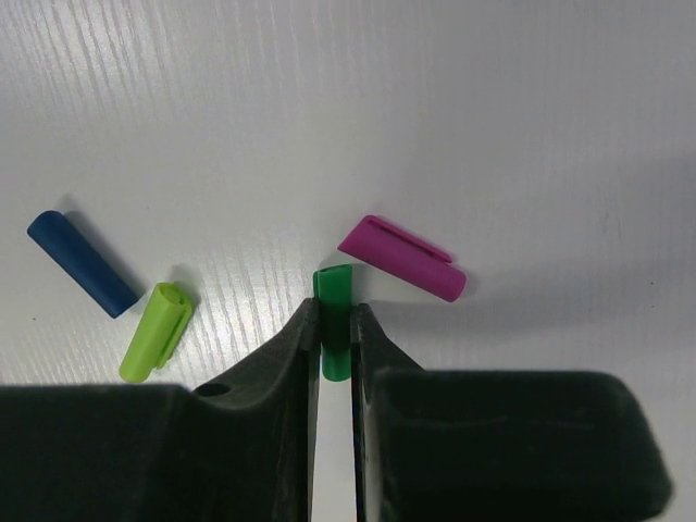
Q: Please work out how wide the magenta cap near <375, 241> is. [cm]
A: 1.4 centimetres.
Q: Give the true size of the magenta cap near <375, 241> along its longest axis. [cm]
A: 4.0 centimetres.
Q: How far is the light green cap near <170, 307> from where the picture was taken? [cm]
A: 14.7 centimetres.
